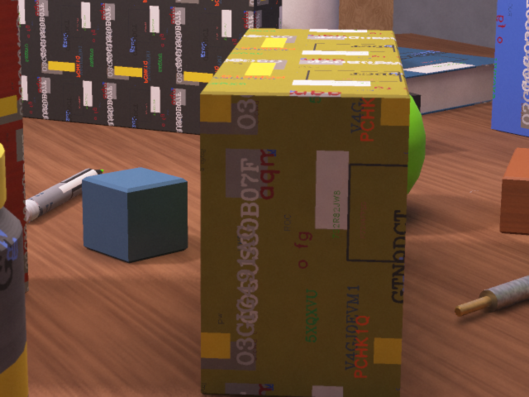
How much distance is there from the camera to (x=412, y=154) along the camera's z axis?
59.0cm

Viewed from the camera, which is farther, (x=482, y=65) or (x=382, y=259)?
(x=482, y=65)

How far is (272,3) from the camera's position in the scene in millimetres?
806

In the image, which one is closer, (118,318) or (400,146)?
(400,146)

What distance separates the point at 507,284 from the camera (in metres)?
0.490

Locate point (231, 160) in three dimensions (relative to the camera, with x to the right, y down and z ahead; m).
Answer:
(-0.010, -0.011, 0.386)

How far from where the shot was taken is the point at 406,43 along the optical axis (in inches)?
51.05

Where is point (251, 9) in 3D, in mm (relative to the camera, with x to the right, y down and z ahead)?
(-8, -113, 784)

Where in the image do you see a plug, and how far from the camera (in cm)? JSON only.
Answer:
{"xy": [498, 297], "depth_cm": 48.0}

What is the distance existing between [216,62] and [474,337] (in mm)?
382

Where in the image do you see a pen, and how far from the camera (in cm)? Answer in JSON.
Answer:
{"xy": [57, 194], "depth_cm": 62.8}

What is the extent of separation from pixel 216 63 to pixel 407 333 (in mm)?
373

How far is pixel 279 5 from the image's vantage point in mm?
816

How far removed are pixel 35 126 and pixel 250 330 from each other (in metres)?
0.473

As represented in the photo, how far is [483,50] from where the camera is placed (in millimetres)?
1250

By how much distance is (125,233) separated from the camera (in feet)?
1.766

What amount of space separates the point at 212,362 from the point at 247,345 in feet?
0.040

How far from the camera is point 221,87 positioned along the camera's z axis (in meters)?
0.390

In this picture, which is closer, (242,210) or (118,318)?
(242,210)
